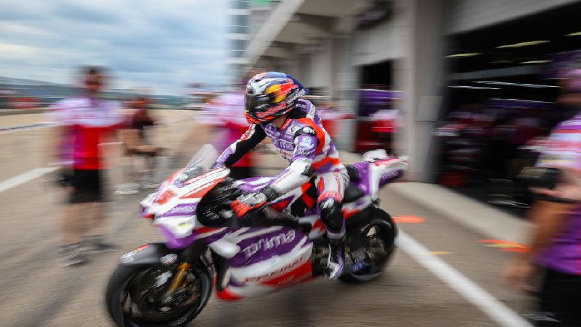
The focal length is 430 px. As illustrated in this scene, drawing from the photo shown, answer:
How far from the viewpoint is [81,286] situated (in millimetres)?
3973

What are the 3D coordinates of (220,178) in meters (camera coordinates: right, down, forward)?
(-0.47, 0.10, 2.88)

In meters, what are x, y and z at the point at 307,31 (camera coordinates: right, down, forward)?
(0.73, -5.65, 18.39)

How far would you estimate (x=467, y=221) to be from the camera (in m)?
6.14

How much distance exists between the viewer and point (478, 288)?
3.95m

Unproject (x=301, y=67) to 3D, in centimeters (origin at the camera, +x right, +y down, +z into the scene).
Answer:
(65, -580, 2606)

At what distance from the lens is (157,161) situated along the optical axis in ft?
37.2

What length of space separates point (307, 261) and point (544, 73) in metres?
5.13

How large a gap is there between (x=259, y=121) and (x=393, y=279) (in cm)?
206

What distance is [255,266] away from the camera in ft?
10.2

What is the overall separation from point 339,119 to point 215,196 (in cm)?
1054

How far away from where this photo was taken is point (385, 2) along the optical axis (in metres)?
10.7

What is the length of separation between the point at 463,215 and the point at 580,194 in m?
4.45

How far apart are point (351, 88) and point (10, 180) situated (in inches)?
379

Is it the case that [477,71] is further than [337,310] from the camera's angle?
Yes

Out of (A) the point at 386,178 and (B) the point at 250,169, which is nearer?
(A) the point at 386,178

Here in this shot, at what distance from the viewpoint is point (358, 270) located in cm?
393

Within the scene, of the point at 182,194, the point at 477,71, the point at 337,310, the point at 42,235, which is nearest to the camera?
the point at 182,194

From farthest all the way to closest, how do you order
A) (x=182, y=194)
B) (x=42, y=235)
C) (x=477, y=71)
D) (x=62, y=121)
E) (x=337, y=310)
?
(x=477, y=71) → (x=42, y=235) → (x=62, y=121) → (x=337, y=310) → (x=182, y=194)

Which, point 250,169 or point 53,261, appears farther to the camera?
point 250,169

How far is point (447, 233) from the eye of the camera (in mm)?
5660

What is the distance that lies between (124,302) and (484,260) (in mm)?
3716

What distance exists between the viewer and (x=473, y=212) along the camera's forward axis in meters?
6.57
